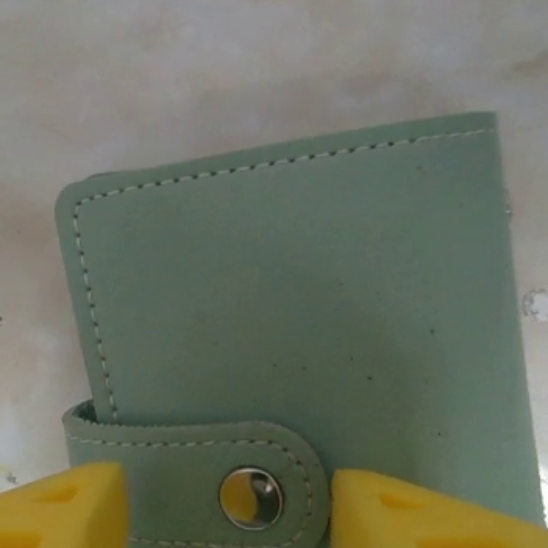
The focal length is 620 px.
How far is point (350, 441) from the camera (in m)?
0.09
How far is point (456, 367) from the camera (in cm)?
9.2
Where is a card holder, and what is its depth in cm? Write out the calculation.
Position in the image: (298, 314)
Edge pixels: (64, 419), (522, 362)
Span in the image = √((522 − 64)² + (419 − 362)²) = 462 px
Real span ≈ 7.5 cm
Depth = focal length × real span ÷ span in the image = 620 × 7.5 ÷ 462 = 10.1 cm
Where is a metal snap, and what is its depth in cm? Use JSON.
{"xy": [250, 492], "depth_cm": 9.2}
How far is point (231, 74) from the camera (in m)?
0.12
